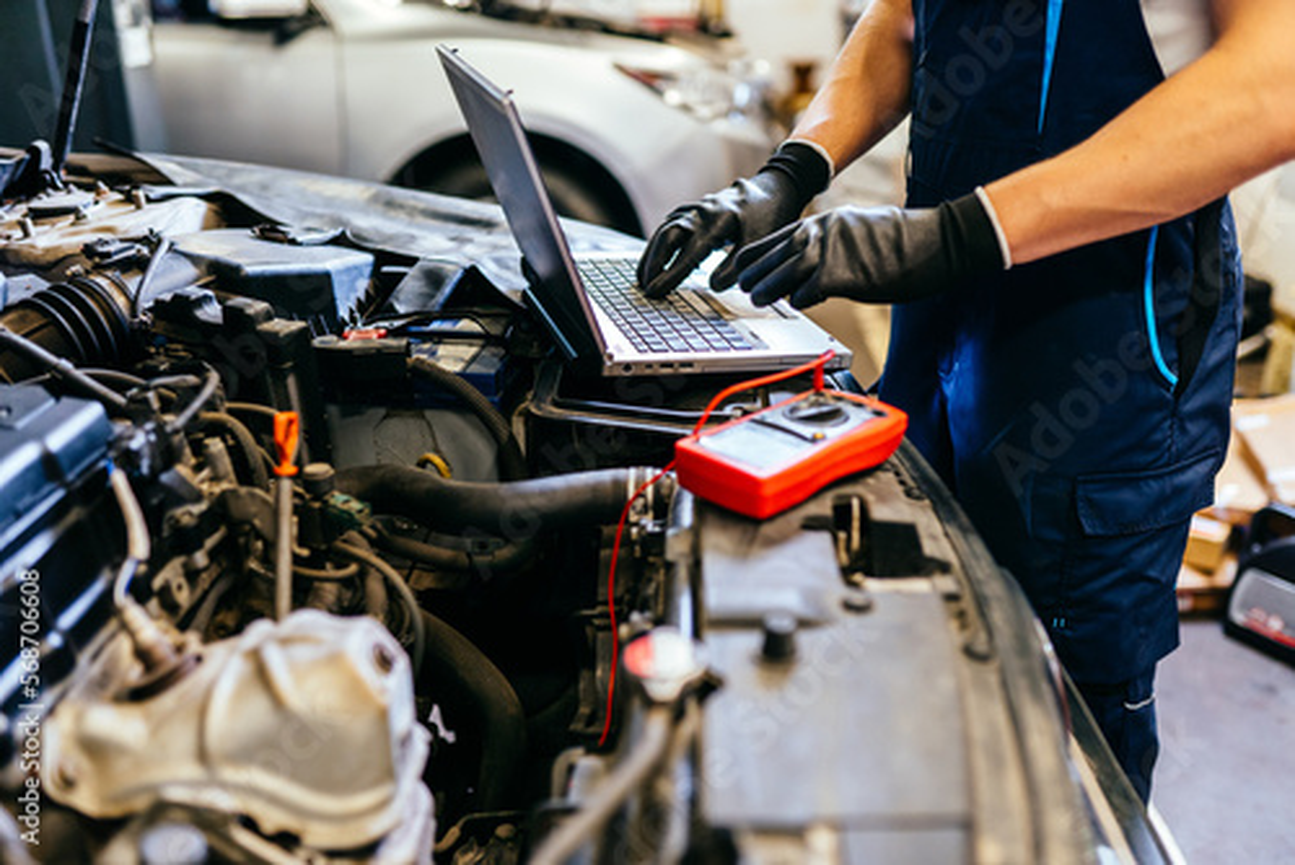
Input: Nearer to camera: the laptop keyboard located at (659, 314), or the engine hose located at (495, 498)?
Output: Looks like the engine hose.
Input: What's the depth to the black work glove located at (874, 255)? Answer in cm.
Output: About 105.1 centimetres.
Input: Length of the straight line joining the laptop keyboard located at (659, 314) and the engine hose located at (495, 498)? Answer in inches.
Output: They're about 10.4 inches apart.
